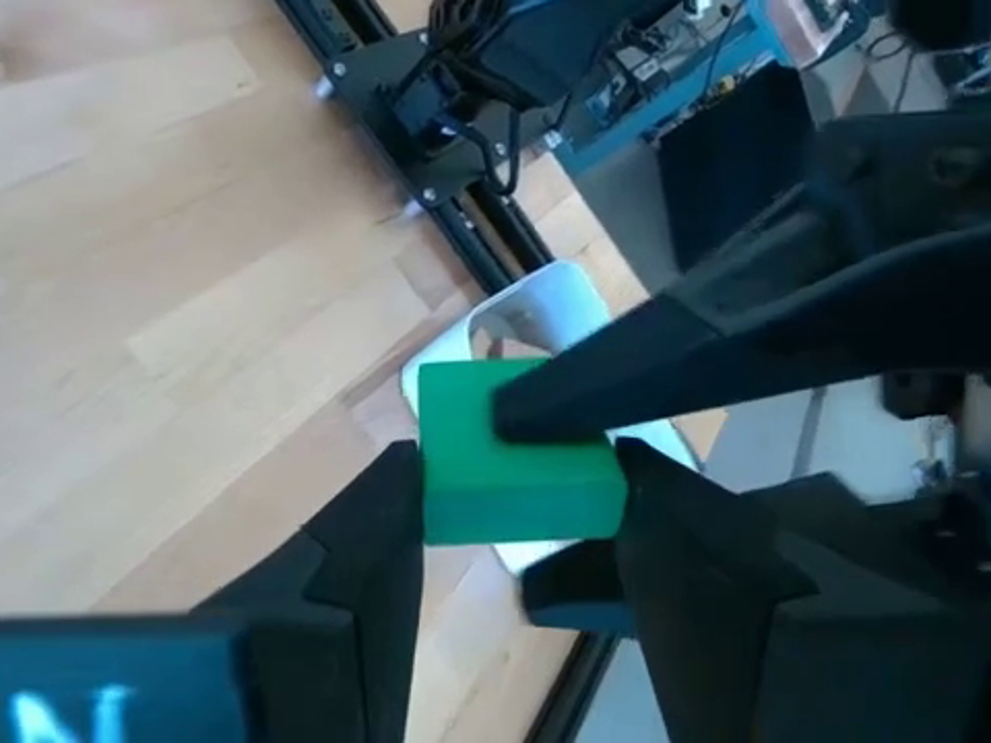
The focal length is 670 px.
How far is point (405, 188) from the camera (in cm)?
51.0
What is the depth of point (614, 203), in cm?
218.9
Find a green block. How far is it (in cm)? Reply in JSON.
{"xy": [508, 492], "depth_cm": 9.6}
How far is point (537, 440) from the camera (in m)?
0.104
